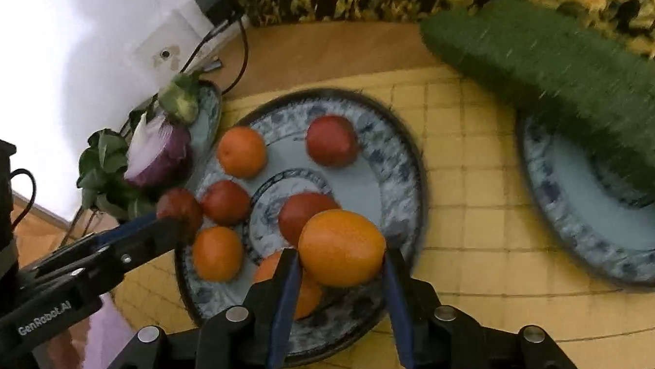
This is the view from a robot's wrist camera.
> Cropping steadily from the left border, which object starts losing pixels first: the orange @ (x=341, y=247) or the cucumber?
the orange
> If a cloth were dragged sideways across the view toward the right, which would be the final one it met, the cucumber or the orange @ (x=341, y=247)?
the cucumber
